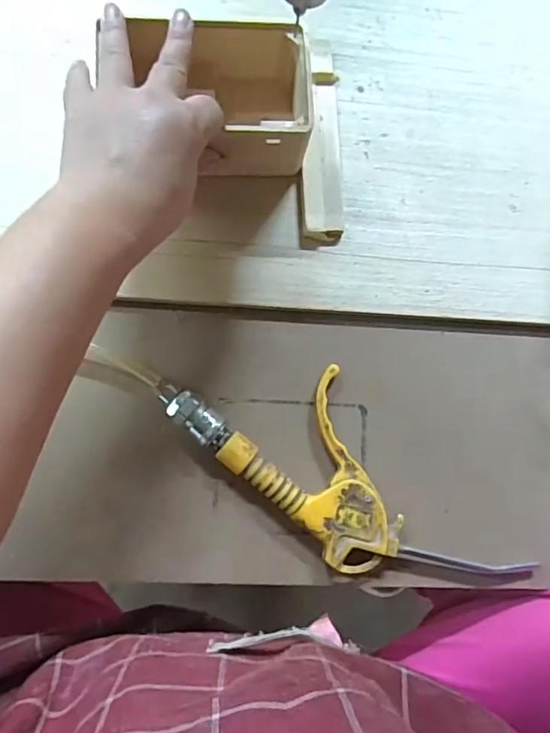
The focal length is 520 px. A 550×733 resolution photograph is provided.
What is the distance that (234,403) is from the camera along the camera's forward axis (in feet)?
1.12

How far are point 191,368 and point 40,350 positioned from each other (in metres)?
0.14

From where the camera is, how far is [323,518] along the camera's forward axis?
31.8 cm

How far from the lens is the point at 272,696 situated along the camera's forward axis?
0.534 ft

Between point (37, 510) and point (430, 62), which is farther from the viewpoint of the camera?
point (430, 62)

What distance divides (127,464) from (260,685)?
18.9 centimetres

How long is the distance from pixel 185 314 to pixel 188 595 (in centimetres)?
51.3

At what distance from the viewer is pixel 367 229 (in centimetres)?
35.5

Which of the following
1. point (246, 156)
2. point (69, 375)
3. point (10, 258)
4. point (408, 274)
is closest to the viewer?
point (10, 258)

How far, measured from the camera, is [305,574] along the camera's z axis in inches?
12.99

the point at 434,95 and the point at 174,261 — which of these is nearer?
the point at 174,261

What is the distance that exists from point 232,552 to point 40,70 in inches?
13.40

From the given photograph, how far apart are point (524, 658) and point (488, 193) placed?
31.1 cm

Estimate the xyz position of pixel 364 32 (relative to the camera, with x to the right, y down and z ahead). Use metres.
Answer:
(0.065, -0.240, 0.372)

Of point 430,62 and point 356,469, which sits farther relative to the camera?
point 430,62

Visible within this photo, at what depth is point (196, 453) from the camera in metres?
0.33

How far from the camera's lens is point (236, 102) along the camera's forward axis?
1.126 feet

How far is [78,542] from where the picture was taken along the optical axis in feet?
1.05

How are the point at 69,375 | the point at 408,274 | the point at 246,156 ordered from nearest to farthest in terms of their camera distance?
the point at 69,375, the point at 246,156, the point at 408,274

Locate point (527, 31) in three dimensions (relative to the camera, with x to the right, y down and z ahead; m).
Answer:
(0.187, -0.249, 0.382)

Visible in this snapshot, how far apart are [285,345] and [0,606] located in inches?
10.54

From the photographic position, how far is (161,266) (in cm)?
32.8

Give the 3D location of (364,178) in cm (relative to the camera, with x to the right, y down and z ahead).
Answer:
(6.2, -13.1, 35.9)
